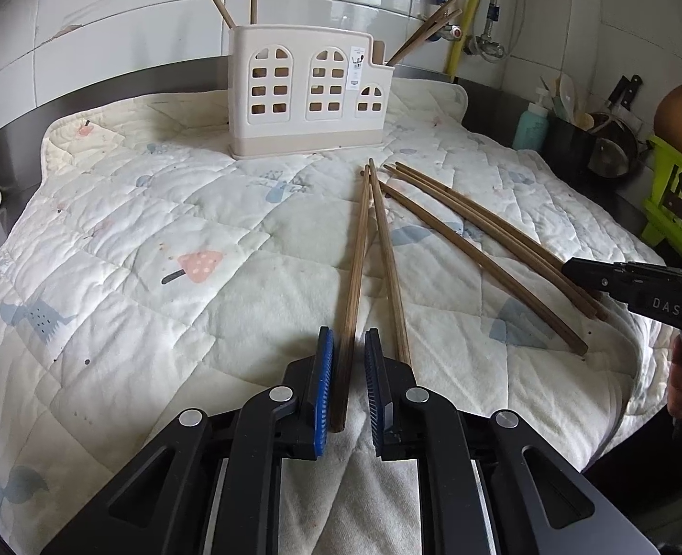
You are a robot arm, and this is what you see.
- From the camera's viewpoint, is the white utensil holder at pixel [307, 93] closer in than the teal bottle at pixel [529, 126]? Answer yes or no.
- yes
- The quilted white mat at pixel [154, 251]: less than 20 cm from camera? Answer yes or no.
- yes
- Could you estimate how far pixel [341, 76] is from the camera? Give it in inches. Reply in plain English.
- The distance from the camera to pixel [341, 76] is 10.3 in.
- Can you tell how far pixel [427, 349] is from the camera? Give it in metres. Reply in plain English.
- Pixel [427, 349] has a depth from the camera of 0.129 m.
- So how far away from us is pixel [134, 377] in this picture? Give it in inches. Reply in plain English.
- The camera is separated from pixel [134, 377] by 3.9 in.
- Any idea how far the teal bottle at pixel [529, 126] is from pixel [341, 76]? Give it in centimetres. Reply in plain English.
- A straight line from the teal bottle at pixel [529, 126] to pixel [341, 76] would be 44.8 cm long.
